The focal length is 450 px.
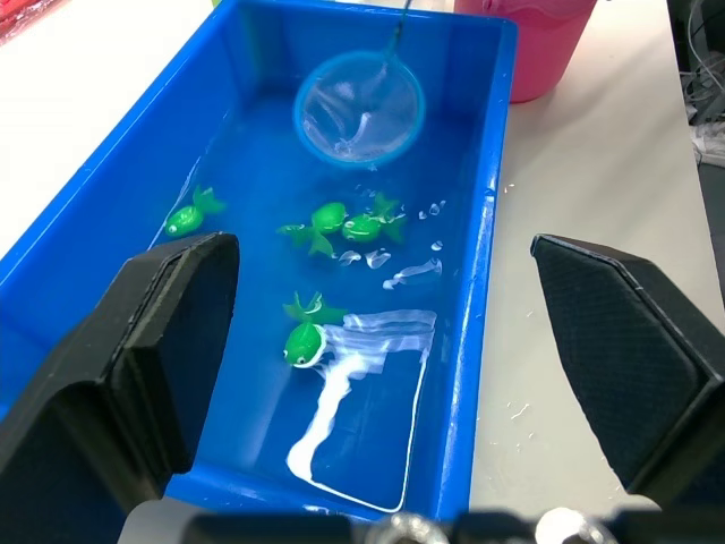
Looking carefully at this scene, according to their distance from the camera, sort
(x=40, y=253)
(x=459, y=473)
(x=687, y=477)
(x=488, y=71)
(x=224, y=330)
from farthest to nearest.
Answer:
(x=488, y=71)
(x=40, y=253)
(x=459, y=473)
(x=224, y=330)
(x=687, y=477)

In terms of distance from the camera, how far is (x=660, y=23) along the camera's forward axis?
1.309 feet

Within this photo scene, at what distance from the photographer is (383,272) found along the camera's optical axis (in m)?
0.243

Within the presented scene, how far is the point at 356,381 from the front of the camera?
213 millimetres

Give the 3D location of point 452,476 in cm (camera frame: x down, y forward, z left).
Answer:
(6.4, 13.7, -2.8)

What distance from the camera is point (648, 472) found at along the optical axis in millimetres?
66

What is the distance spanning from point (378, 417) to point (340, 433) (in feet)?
0.062

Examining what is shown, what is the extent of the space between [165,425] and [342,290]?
175 millimetres

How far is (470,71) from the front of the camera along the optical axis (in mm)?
279

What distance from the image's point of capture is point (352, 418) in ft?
0.673

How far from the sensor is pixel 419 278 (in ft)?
0.790

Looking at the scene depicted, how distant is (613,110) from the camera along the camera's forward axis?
0.338 m

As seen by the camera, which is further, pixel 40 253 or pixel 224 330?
pixel 40 253

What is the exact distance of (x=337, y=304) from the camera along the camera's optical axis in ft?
0.769

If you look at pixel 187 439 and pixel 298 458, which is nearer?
pixel 187 439

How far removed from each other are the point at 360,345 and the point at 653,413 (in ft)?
0.542

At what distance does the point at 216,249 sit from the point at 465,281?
11.6cm

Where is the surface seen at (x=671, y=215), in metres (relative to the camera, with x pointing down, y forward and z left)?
(-0.035, 0.287, -0.201)

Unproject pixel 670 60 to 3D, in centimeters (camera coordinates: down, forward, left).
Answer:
(-17.4, 36.8, -25.8)

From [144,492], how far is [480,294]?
134 millimetres

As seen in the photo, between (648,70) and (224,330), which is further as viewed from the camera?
(648,70)

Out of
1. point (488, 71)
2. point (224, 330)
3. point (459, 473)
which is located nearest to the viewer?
point (224, 330)

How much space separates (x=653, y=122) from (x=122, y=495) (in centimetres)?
39.4
